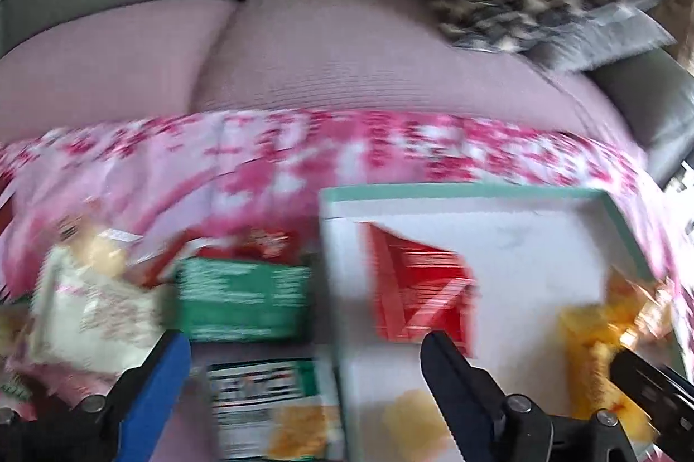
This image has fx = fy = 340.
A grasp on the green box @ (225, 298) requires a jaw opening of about 0.04 m.
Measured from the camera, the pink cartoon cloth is 0.27 m away.
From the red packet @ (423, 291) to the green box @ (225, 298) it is 0.10 m.
